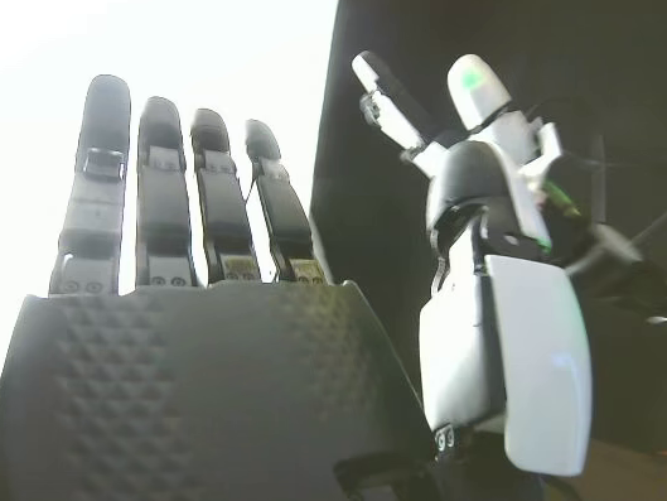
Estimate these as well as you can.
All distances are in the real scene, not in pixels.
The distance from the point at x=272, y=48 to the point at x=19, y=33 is twenty-seven centimetres.
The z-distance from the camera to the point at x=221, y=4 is forty-two centimetres.
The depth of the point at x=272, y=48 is forty-nine centimetres.
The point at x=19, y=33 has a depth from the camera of thirty-one centimetres.
